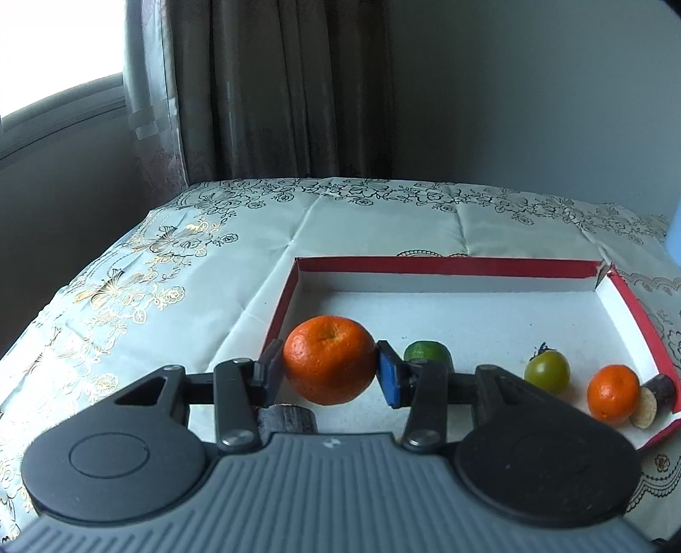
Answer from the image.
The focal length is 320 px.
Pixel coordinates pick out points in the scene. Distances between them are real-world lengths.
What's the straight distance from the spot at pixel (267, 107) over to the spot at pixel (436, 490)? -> 78.5 cm.
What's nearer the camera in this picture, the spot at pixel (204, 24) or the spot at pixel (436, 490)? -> The spot at pixel (436, 490).
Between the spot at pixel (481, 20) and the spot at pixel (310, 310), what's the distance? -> 112.7 cm.
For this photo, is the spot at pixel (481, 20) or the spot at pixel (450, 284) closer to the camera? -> The spot at pixel (450, 284).
